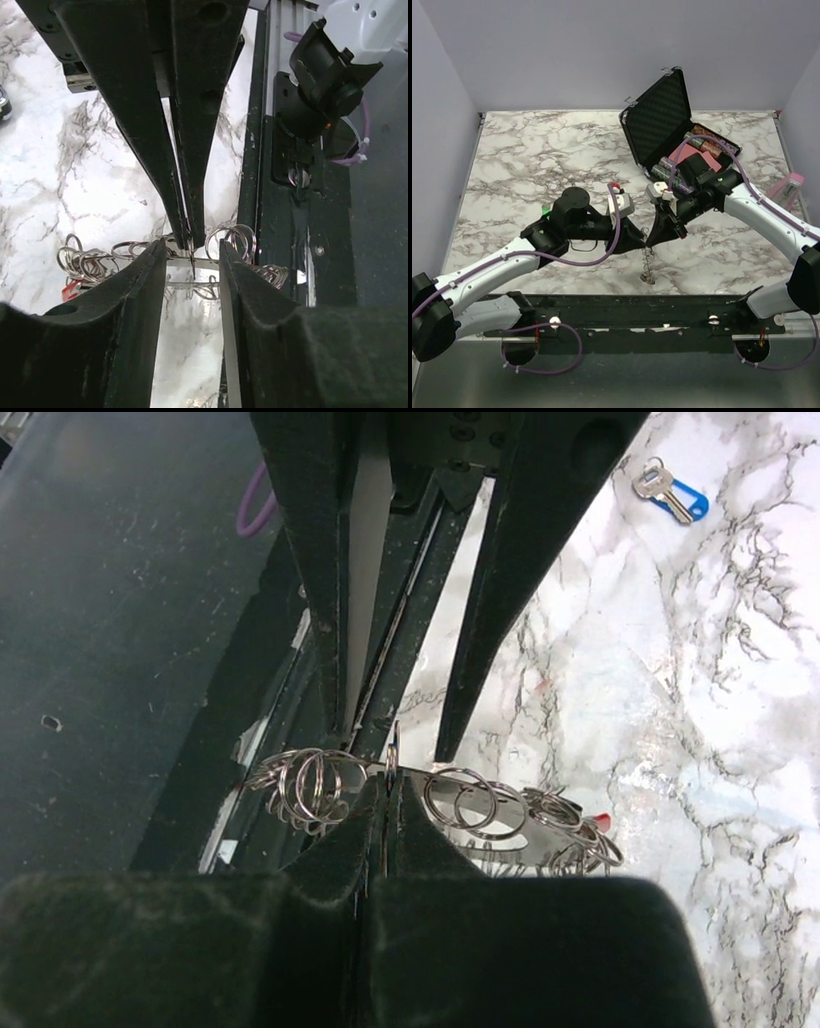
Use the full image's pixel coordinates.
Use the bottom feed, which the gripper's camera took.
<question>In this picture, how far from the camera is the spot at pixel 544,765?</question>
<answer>0.318 m</answer>
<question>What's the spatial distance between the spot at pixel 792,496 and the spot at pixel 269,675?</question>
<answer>0.387 m</answer>
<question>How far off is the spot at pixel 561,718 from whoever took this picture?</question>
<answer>0.325 m</answer>
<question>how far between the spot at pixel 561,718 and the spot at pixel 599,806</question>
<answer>0.059 m</answer>
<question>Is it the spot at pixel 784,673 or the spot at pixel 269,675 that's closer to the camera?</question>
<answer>the spot at pixel 784,673</answer>
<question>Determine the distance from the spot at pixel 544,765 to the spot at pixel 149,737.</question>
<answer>0.300 m</answer>
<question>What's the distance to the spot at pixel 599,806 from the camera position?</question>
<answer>0.303 m</answer>
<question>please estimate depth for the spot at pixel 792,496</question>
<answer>0.336 m</answer>
